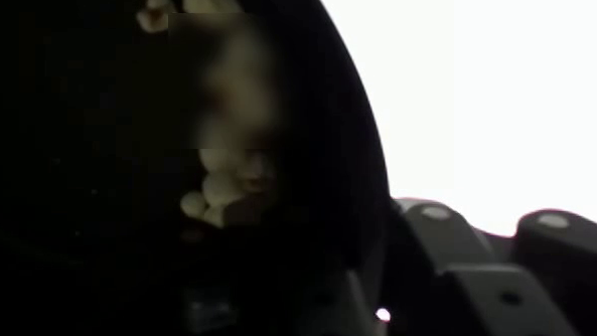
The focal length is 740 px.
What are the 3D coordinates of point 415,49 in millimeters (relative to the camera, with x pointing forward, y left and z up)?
(507, -76, 80)

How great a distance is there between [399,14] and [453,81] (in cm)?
6.1

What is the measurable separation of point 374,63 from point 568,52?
11.8 cm

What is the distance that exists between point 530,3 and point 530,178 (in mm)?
132

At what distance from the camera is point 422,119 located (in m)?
0.54

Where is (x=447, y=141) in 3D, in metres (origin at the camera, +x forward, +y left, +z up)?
(0.546, -0.102, 0.020)

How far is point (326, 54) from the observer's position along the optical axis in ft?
0.40

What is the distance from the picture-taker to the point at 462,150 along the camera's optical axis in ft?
1.80

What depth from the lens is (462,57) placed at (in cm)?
50.8

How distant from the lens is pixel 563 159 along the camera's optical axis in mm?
543

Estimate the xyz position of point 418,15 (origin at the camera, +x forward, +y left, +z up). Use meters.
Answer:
(0.494, -0.076, 0.100)

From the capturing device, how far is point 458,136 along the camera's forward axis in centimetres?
54.3

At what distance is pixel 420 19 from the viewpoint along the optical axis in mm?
495

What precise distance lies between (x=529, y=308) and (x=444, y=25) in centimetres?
41.2

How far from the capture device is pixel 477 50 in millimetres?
504

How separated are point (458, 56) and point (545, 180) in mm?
114

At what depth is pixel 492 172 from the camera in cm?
55.6

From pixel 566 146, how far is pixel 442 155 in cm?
7.9
